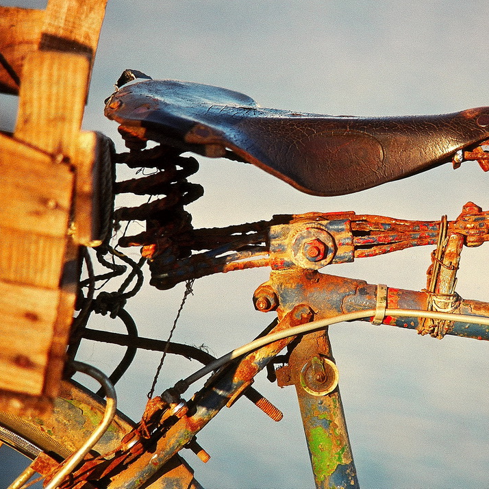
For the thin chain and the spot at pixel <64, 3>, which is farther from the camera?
thin chain

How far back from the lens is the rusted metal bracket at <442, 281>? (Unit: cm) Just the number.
85.2

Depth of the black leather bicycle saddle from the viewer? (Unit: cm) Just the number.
83.5

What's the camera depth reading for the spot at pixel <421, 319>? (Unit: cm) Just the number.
85.4

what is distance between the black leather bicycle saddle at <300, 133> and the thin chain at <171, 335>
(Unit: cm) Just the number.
17.2

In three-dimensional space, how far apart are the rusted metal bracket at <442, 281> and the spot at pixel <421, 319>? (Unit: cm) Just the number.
3.1

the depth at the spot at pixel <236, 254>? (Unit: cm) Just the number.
86.0

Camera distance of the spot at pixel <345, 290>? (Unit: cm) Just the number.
85.8

